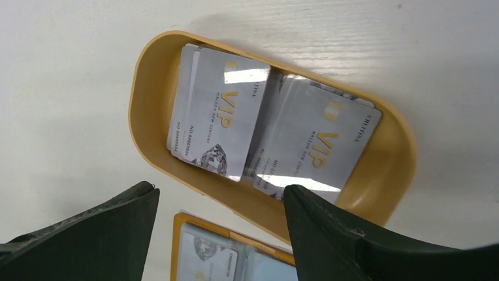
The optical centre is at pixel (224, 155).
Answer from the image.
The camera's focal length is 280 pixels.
Query: Relative to the point where the closed fingertips meet, find the position of the pale VIP credit card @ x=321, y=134 along the camera axes x forward, y right, z down. Give the answer in mm.
Result: [40, 68, -33]
